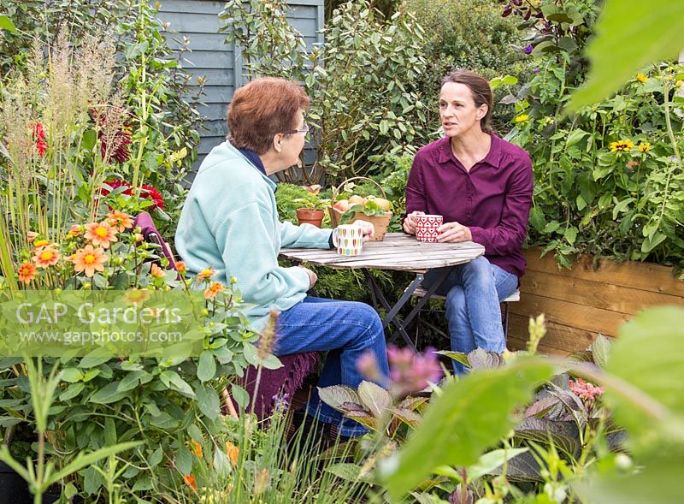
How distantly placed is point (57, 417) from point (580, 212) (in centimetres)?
269

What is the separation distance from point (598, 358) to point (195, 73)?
4.36 m

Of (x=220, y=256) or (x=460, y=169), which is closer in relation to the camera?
(x=220, y=256)

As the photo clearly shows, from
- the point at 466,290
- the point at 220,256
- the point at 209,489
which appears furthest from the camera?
the point at 466,290

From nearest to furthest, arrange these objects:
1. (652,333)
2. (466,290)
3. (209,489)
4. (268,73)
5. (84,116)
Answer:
1. (652,333)
2. (209,489)
3. (84,116)
4. (466,290)
5. (268,73)

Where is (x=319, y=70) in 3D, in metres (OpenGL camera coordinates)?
(-0.15, 1.18, -5.13)

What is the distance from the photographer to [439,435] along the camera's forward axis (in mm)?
275

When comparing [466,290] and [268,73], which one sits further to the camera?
[268,73]

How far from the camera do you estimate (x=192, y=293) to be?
169cm

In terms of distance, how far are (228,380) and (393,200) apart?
2.51 m

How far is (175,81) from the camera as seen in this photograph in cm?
457

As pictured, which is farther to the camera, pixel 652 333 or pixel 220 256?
pixel 220 256

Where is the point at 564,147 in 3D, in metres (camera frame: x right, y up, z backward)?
(1.02, 0.48, -3.59)

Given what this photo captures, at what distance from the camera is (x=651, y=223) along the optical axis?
322 cm

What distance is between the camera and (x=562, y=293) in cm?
366

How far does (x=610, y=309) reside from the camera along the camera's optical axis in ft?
11.5

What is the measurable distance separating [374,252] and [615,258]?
113cm

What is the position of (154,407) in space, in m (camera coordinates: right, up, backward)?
(-0.36, -0.30, -1.53)

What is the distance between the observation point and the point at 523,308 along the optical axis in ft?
12.7

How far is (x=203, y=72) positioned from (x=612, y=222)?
336cm

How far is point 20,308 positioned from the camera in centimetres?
158

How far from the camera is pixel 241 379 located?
2652 mm

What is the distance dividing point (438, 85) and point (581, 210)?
3.80 metres
